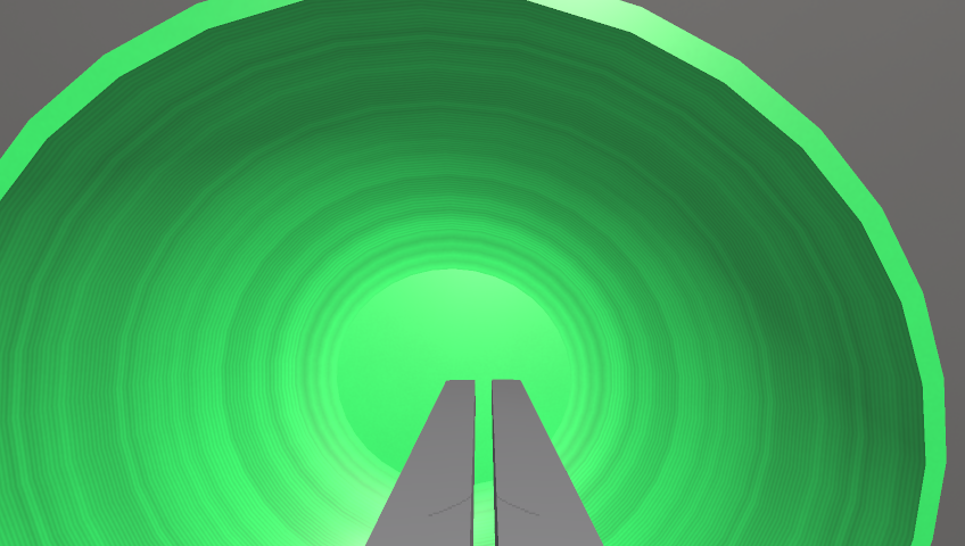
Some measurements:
Q1. State whether the bowl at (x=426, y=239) appears left or right of the gripper.
A: right
B: left
A1. B: left

Q2. State whether the surface at (x=938, y=145) appears left or right of the gripper.
A: left
B: right
A2. B: right

Q3. State whether the surface at (x=395, y=238) appears left or right of the gripper.
A: left
B: right
A3. A: left

Q4. State whether the surface at (x=892, y=185) appears left or right of the gripper.
A: left
B: right
A4. B: right

Q5. How much should the hand move up or down, in its own frame, to line up with the bowl?
A: 2.4 cm up
B: 2.4 cm down
A5. A: 2.4 cm up

